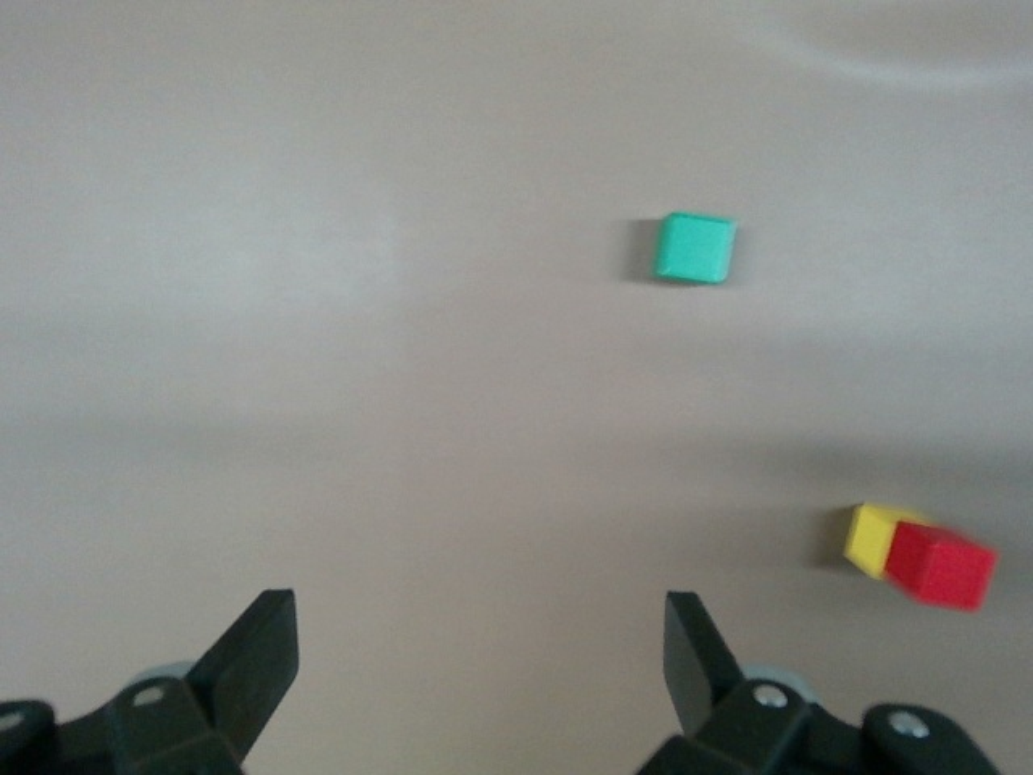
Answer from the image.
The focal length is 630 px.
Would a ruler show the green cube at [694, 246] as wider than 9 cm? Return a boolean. false
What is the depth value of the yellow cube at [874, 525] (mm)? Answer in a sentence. The yellow cube at [874, 525] has a depth from the camera of 539 mm.
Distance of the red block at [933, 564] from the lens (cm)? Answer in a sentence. From the viewpoint of this photo, the red block at [933, 564] is 46.3 cm away.
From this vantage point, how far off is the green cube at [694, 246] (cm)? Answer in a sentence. Along the camera's viewing axis, the green cube at [694, 246] is 48.1 cm out.
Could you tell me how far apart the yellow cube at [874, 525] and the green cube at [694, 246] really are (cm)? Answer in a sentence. The real-world distance between the yellow cube at [874, 525] and the green cube at [694, 246] is approximately 29.2 cm.
